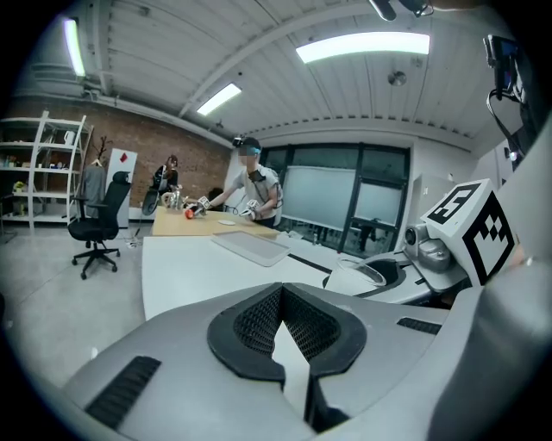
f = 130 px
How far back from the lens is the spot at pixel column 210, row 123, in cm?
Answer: Somewhere near 286.6 cm.
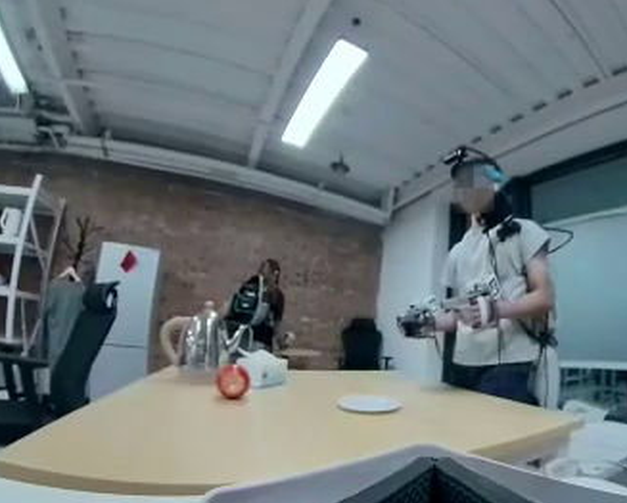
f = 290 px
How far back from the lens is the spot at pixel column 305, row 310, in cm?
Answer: Somewhere near 351.8 cm.
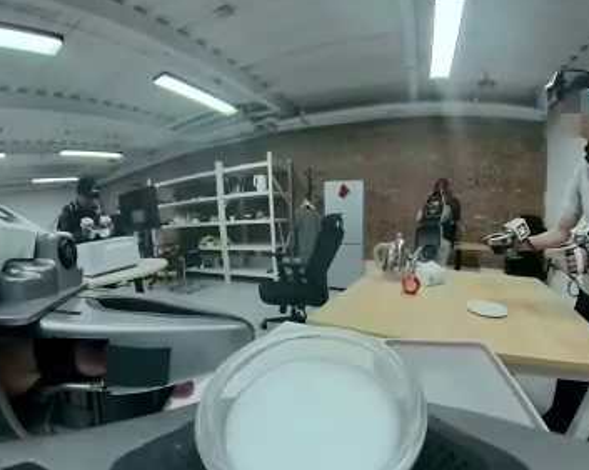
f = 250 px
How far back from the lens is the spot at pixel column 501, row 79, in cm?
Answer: Somewhere near 230.9 cm.
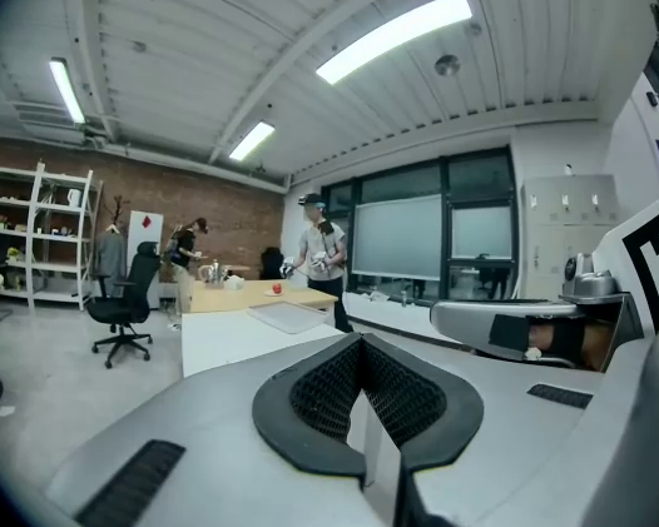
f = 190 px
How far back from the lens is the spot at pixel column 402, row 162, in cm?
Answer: Somewhere near 253.5 cm.
